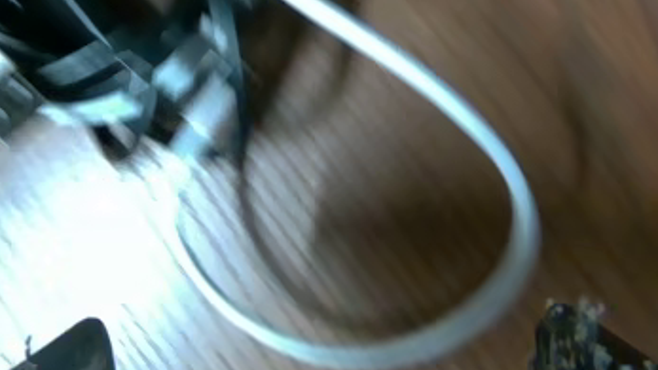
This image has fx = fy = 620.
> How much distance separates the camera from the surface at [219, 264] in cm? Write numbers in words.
fifteen centimetres
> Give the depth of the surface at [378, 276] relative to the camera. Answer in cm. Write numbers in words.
fourteen centimetres
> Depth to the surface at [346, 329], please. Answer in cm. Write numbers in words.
fourteen centimetres
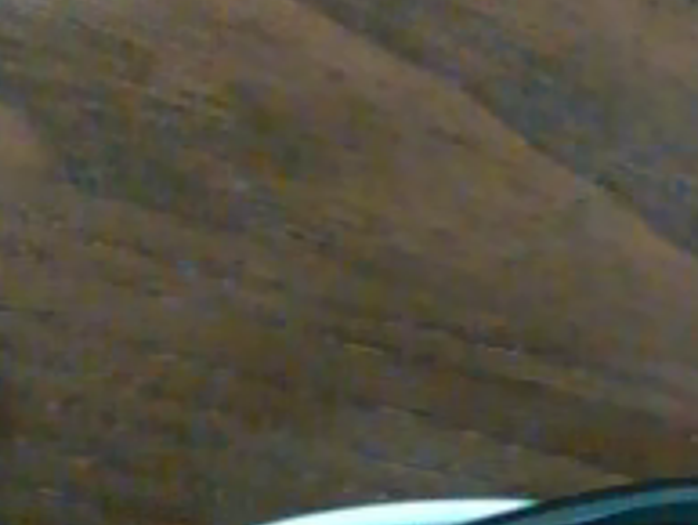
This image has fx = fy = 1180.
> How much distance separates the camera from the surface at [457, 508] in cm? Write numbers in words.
nine centimetres
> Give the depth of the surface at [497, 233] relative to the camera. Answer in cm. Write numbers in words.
nine centimetres
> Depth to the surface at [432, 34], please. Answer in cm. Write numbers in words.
nine centimetres
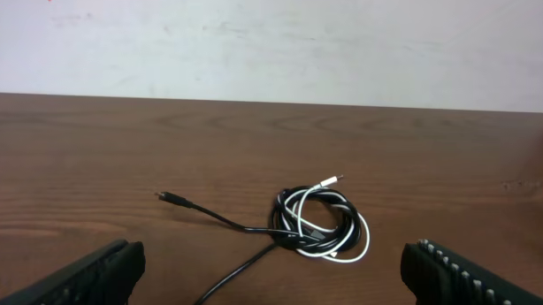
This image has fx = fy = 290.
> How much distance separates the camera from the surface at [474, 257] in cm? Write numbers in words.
thirty-two centimetres
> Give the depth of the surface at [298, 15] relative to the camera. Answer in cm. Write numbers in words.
fifty-four centimetres
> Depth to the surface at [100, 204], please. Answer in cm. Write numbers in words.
thirty-two centimetres
